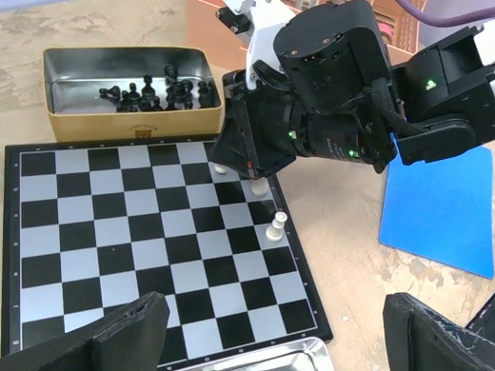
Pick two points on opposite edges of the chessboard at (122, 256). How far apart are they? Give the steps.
Actual size ≈ 28.1 cm
Edge pixels: (4, 262), (301, 249)
Size in the image = √((301 − 4)² + (262 − 249)²) = 297 px
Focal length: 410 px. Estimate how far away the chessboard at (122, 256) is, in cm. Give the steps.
Depth = focal length × actual size / size in the image = 410 × 28.1 / 297 = 38.8 cm
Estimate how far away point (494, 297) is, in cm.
51.0
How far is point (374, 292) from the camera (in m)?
0.47
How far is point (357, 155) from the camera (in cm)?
32.5
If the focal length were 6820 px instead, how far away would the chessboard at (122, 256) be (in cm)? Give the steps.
Depth = focal length × actual size / size in the image = 6820 × 28.1 / 297 = 645.3 cm
